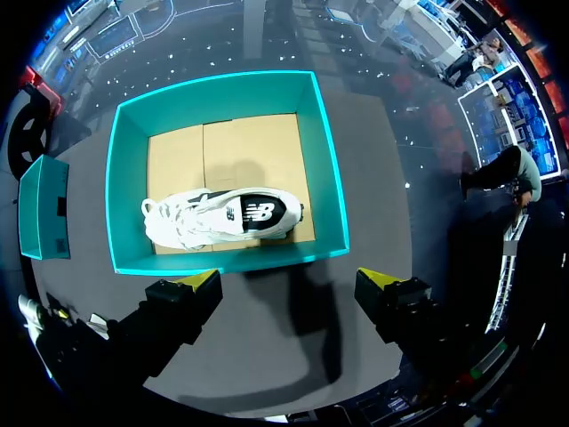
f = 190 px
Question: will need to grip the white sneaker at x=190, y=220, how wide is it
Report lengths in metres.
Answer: around 0.073 metres

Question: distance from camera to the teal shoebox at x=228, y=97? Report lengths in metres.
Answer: around 0.296 metres

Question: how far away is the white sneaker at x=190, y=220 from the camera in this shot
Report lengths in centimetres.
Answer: around 26.6 centimetres

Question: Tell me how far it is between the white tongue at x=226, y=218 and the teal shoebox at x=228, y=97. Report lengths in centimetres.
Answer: around 22.2 centimetres

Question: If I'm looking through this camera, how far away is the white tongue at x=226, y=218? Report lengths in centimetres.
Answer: around 26.2 centimetres

